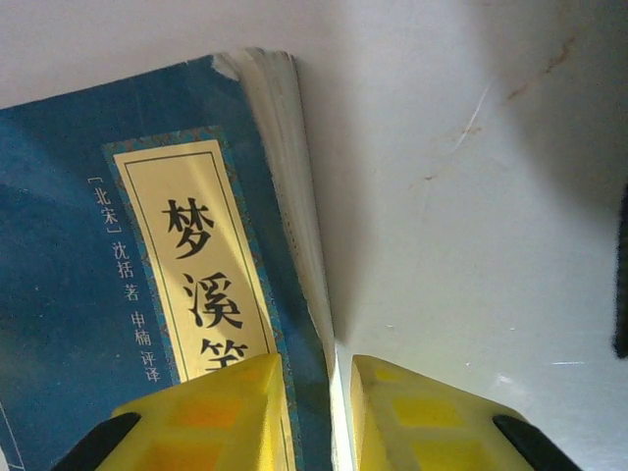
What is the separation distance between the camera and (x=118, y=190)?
3.50 inches

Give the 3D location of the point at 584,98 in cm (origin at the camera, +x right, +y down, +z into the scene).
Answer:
(4.9, -2.4, 6.8)

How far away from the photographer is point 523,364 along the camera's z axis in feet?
0.277

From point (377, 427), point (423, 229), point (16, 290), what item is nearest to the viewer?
point (377, 427)

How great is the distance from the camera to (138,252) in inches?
3.70

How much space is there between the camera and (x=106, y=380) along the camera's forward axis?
0.366ft

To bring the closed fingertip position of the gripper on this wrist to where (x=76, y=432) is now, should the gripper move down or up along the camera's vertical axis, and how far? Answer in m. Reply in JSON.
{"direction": "down", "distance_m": 0.030}

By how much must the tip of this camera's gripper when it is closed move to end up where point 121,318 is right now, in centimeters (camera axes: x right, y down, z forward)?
(-5.3, -1.1, 0.9)

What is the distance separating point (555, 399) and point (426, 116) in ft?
0.224

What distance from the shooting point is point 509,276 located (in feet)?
0.263

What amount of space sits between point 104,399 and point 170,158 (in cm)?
8.0

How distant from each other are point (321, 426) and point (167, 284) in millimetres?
52

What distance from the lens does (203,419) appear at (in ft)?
0.234

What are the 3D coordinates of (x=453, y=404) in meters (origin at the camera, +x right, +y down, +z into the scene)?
(0.025, 0.030, 0.069)

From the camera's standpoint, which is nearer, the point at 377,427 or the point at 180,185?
the point at 377,427

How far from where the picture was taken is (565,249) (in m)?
0.076

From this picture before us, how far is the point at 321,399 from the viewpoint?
0.303ft

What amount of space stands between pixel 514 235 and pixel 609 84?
0.030 metres

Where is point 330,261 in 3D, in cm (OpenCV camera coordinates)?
(0.4, 0.6, 9.1)

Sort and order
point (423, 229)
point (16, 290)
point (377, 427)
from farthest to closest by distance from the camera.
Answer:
point (16, 290), point (423, 229), point (377, 427)

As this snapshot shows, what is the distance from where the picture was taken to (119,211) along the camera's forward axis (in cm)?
9.1

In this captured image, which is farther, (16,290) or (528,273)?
(16,290)

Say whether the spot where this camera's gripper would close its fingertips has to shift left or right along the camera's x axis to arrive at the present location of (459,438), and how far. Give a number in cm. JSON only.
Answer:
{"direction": "right", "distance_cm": 2.1}

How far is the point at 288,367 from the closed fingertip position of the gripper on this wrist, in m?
0.008

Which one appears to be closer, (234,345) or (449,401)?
(449,401)
